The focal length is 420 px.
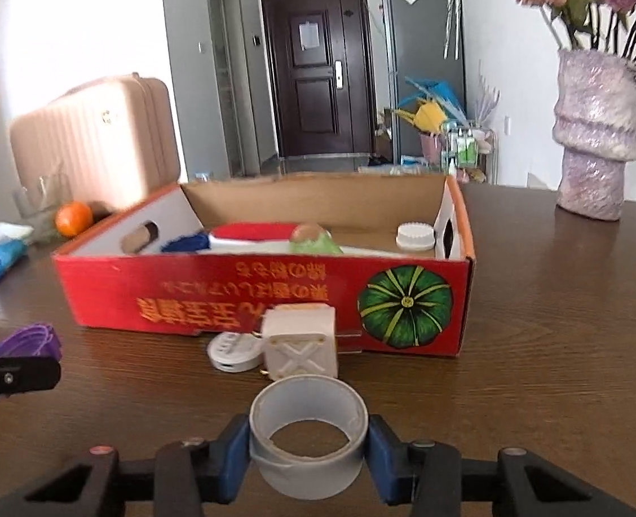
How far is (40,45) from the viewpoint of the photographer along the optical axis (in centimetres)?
255.0

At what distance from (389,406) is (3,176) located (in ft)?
14.026

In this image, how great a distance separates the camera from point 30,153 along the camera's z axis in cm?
62.5

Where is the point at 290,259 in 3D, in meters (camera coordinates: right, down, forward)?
(-0.017, 0.000, 0.258)

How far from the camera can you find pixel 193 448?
8.8 centimetres

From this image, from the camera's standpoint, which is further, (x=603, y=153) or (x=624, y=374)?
(x=603, y=153)

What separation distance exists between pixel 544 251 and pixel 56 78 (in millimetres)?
3549

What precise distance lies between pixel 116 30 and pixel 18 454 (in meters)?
3.165

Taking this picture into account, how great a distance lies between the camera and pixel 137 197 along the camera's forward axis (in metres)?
0.650

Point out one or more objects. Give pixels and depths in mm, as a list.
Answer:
- grey tape roll [309, 446]: 199 mm

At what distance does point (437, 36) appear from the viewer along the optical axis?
2.654 m

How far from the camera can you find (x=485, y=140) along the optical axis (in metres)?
1.943

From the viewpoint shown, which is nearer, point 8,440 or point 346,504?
point 346,504

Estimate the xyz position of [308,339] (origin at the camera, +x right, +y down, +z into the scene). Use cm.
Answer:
(-0.5, 4.6, 23.9)

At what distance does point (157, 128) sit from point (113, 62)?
2583mm

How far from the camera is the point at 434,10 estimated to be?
8.420 ft

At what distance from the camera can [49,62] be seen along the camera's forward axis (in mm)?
2613

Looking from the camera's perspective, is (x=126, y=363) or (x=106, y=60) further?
(x=106, y=60)
